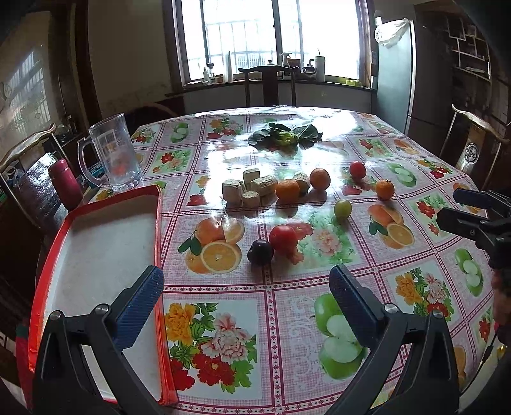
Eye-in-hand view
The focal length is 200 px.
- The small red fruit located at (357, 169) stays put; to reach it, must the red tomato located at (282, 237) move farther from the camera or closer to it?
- farther
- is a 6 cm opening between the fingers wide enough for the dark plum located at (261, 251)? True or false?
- true
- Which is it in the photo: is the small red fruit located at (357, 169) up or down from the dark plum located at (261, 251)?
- up
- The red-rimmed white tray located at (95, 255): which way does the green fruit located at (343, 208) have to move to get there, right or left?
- left
